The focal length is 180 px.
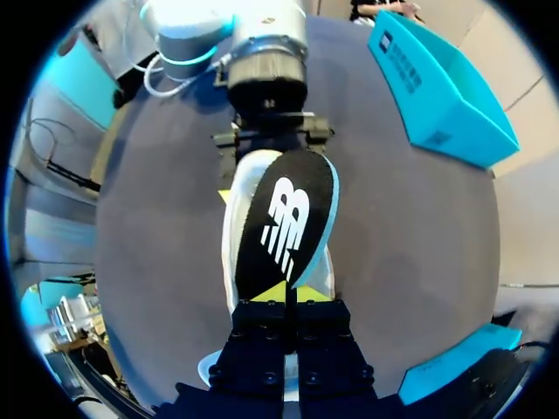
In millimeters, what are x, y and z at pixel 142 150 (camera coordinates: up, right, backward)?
(124, -287, -252)

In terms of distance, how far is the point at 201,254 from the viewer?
225 mm

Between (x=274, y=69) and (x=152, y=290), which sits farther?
(x=152, y=290)

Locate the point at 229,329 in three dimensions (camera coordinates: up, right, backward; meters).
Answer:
(-0.159, -0.086, -0.208)

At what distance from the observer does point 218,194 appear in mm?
239

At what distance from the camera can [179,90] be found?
27.6cm

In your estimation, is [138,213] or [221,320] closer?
[221,320]

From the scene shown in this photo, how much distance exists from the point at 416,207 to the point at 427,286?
0.430ft

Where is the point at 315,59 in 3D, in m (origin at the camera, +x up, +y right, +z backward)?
(0.334, 0.052, -0.290)

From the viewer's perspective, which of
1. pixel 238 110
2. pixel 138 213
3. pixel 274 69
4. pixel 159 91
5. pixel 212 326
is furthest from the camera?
pixel 159 91

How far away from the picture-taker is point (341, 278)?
0.223 m

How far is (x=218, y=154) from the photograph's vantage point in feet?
0.818

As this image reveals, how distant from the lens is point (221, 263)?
224 mm

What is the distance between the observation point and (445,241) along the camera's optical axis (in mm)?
231

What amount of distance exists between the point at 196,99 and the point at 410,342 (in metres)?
0.585

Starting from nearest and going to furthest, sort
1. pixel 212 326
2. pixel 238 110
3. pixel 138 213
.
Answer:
pixel 238 110, pixel 212 326, pixel 138 213

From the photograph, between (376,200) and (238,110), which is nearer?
(238,110)

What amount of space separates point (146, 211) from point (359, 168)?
0.343 m

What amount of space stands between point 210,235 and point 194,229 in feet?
0.088

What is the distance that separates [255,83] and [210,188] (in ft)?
0.567

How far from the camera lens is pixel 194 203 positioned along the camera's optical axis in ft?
0.776

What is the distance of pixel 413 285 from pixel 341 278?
123 mm

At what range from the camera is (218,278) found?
22.0 cm
